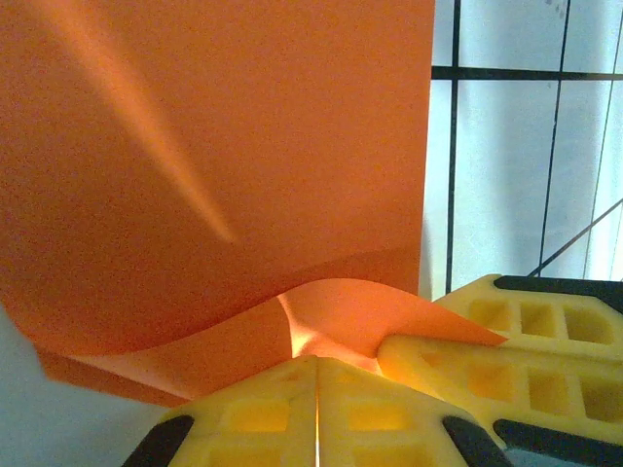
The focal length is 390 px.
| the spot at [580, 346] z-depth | 9.6 centimeters |
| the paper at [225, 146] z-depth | 7.4 centimeters |
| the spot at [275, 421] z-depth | 7.3 centimeters |
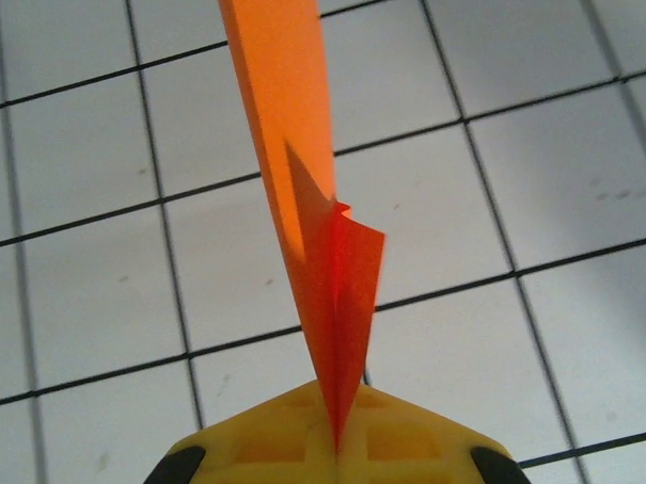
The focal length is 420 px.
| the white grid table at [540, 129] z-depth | 25.9 centimeters |
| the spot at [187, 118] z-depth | 28.3 centimeters |
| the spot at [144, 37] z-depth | 29.9 centimeters |
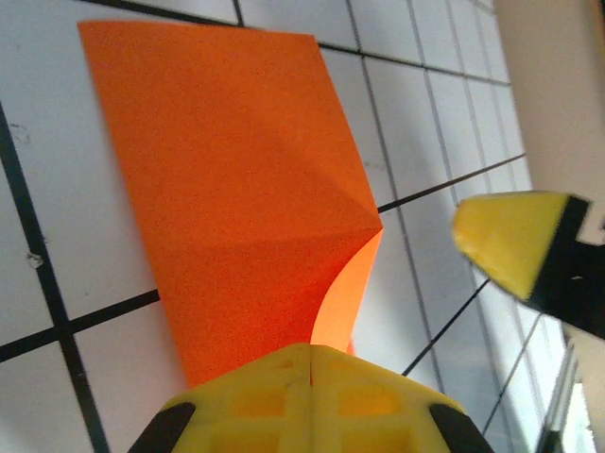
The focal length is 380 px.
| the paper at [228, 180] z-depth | 13.8 centimeters |
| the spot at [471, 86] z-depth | 39.8 centimeters |
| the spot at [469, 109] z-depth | 38.2 centimeters |
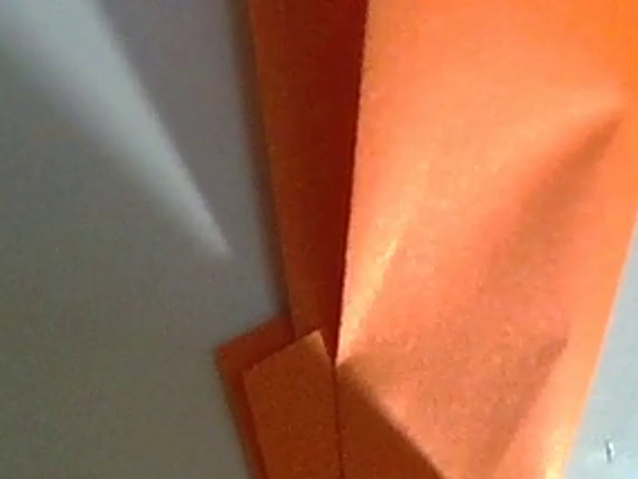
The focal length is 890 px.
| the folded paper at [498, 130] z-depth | 7.9 centimeters |
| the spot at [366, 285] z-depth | 7.4 centimeters |
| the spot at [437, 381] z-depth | 8.2 centimeters |
